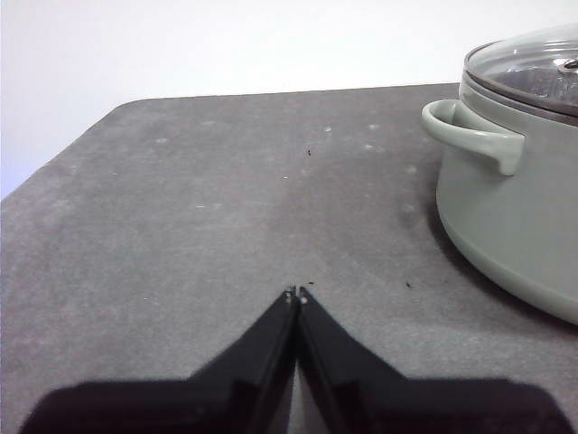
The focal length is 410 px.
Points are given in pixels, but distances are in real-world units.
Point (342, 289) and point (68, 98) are 720 millimeters apart.
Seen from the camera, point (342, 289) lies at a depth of 312 millimeters.
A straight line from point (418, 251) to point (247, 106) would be 472 millimeters long.
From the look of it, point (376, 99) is 695 millimeters from the camera.
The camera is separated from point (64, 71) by 758 millimeters.
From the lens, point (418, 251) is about 344 millimeters away.
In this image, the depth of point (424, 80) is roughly 764 millimeters.
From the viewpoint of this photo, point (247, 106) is 715 millimeters away.
